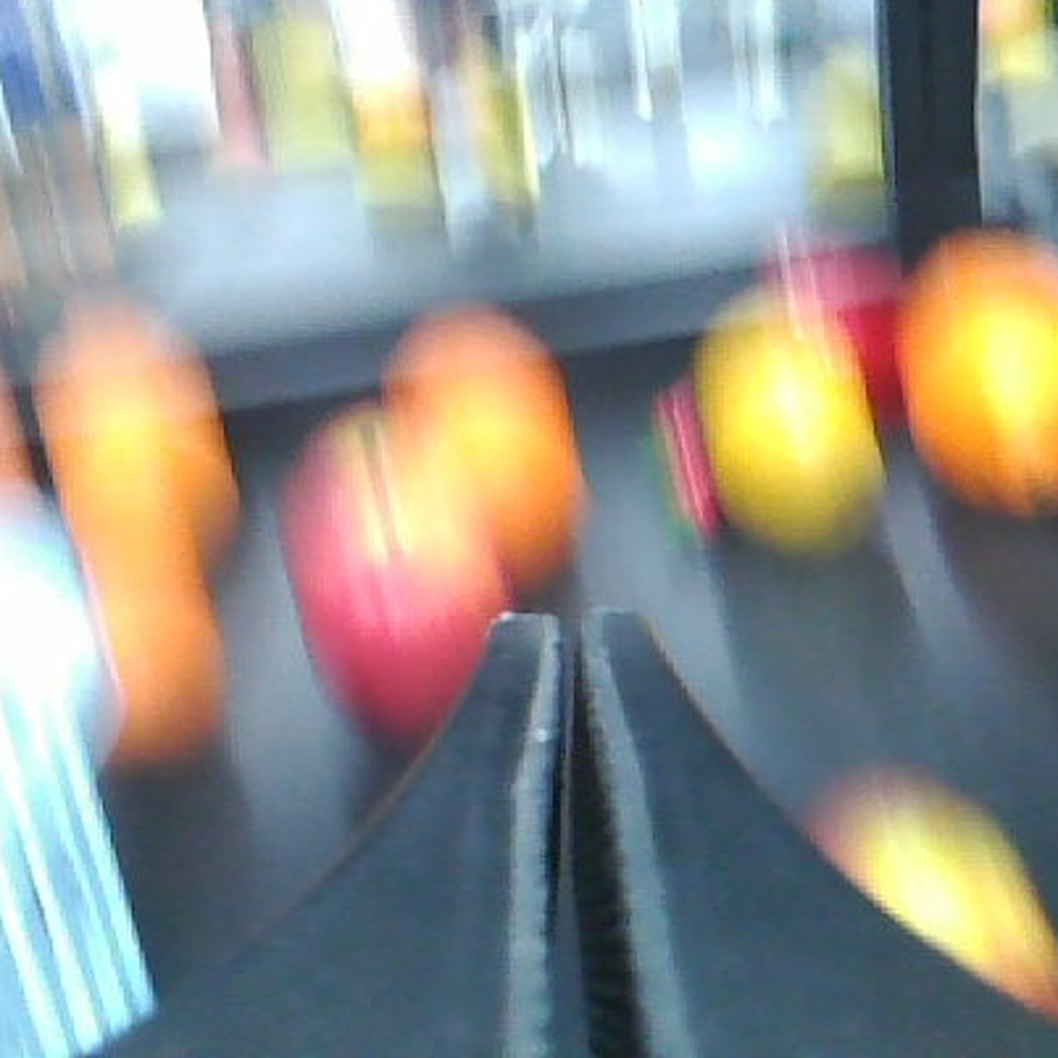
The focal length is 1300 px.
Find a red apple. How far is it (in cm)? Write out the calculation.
Pixel: (398, 585)
Edges: (298, 604), (490, 540)
Size in pixels = √((490 - 298)² + (604 - 540)²) = 202 px
Actual size ≈ 8.6 cm
Depth = focal length × actual size / size in pixels = 1300 × 8.6 / 202 = 55.3 cm
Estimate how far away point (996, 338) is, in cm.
66.4
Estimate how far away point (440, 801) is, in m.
0.085
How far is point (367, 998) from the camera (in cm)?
6.3
